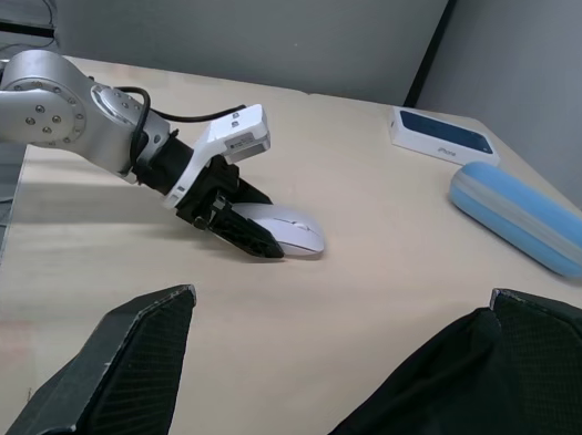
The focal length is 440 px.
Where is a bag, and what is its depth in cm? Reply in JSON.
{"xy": [531, 221], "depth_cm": 51.1}
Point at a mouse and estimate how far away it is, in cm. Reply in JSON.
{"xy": [299, 236], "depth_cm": 40.5}
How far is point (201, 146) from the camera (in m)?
0.34
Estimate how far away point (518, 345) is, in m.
0.09
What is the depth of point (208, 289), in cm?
33.4
